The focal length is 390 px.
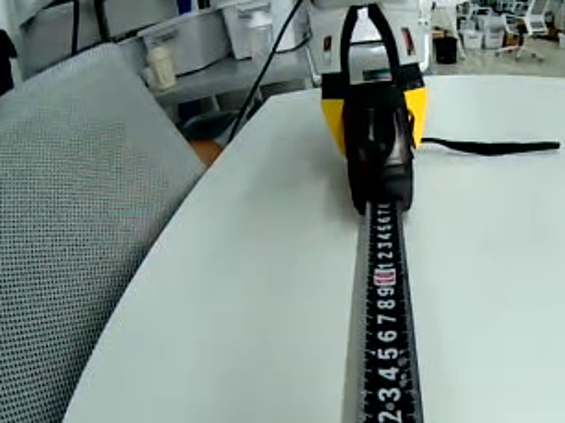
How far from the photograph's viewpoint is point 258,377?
184mm

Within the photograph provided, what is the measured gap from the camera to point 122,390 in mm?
200

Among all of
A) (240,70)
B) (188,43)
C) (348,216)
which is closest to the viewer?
(348,216)

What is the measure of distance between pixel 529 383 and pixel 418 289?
0.083 meters

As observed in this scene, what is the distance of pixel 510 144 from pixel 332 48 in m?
0.186

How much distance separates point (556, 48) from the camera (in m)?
3.729

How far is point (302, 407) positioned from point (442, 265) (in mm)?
118

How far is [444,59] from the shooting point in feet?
12.183

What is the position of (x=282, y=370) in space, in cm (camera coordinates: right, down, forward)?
(-0.3, 7.8, 18.4)

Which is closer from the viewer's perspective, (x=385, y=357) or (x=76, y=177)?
(x=385, y=357)

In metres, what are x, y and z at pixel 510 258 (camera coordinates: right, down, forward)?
(0.137, 0.026, 0.205)

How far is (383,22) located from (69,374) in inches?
14.04

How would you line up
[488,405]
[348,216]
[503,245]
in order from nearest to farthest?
1. [488,405]
2. [503,245]
3. [348,216]

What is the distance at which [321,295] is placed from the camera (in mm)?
222

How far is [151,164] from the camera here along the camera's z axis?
395 mm

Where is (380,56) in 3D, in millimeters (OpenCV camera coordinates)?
(251, -451, 1028)

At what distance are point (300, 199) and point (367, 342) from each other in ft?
0.606

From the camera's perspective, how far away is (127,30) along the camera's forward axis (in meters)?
2.067

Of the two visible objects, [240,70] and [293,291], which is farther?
[240,70]

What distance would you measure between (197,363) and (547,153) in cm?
34.4

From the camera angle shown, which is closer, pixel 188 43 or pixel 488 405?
pixel 488 405

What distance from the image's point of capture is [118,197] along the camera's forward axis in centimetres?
34.9

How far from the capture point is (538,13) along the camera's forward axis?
352.0cm
